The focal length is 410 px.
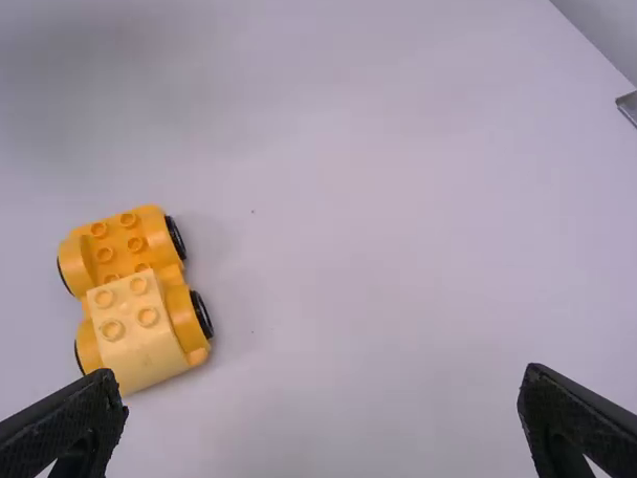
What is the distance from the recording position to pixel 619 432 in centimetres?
6.4

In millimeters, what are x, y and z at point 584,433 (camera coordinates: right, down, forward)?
(47, 34, 72)

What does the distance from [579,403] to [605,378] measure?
0.650ft

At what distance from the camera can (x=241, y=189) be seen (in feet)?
0.866

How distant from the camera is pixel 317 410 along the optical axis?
211mm

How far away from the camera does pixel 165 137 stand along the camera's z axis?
27.7 centimetres

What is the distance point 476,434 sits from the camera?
21.1cm

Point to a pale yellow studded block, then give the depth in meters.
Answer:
(133, 335), 0.185 meters

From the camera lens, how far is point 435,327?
0.234 meters

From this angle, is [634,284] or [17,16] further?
[17,16]

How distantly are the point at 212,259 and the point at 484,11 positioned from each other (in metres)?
0.317

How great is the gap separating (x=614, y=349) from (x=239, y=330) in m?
0.215

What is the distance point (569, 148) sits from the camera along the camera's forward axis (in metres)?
0.297

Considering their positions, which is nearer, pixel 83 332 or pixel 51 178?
pixel 83 332

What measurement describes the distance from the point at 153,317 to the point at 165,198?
96mm

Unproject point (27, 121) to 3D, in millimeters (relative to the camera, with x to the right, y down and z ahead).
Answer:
(-197, -80, 275)

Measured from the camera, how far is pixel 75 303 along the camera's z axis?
0.227 meters

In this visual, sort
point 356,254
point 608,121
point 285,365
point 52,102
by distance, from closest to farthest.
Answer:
point 285,365 < point 356,254 < point 52,102 < point 608,121
